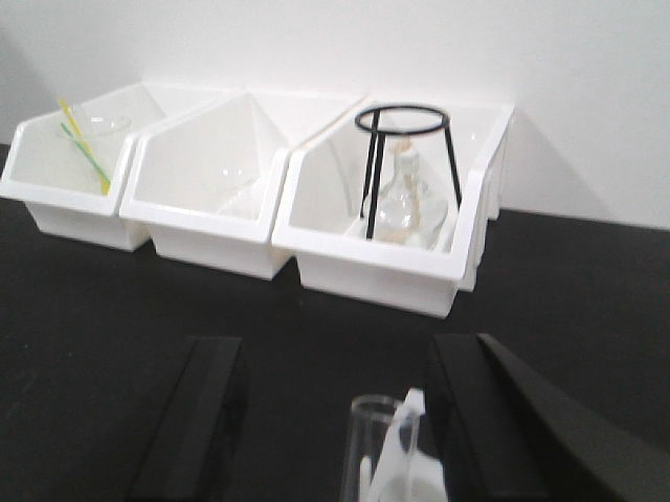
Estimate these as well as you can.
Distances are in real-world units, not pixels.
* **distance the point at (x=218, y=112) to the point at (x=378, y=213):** 23.2 cm.
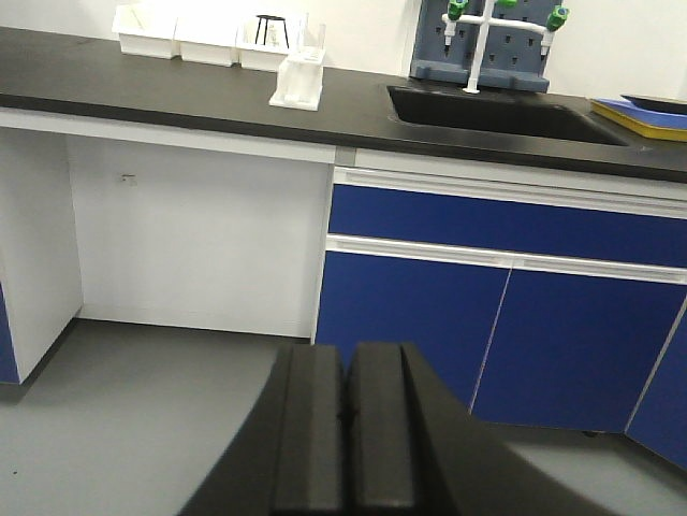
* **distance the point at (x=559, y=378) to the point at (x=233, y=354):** 85.5 cm.
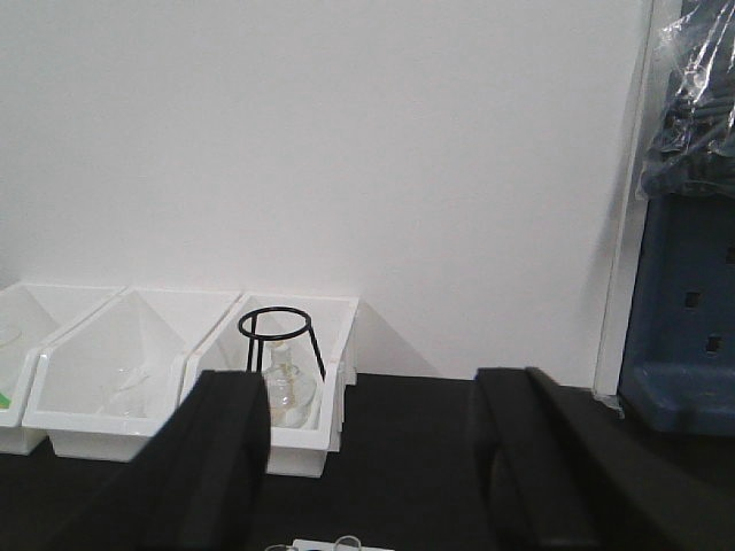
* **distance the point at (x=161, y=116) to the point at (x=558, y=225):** 50.6 cm.
